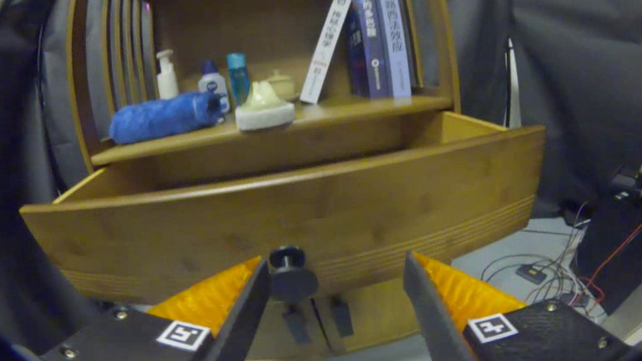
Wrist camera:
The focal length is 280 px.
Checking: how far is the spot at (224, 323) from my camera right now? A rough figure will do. 3 inches
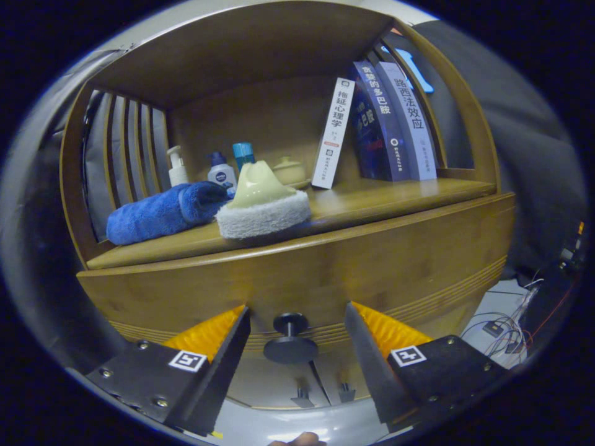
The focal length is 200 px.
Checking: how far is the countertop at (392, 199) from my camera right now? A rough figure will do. 7 inches
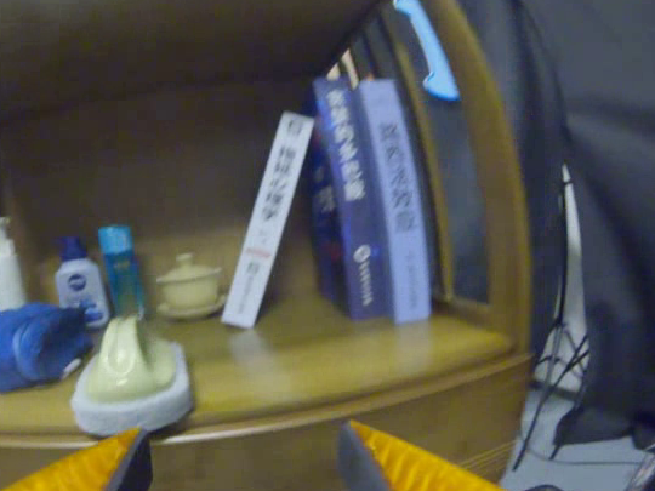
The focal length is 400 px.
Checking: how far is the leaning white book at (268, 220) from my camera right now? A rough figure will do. 15 inches
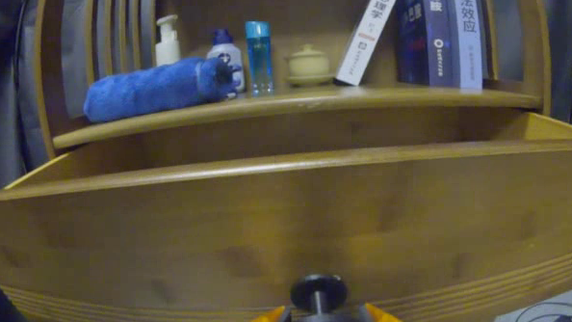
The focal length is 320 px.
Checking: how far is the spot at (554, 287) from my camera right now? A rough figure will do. 5 inches
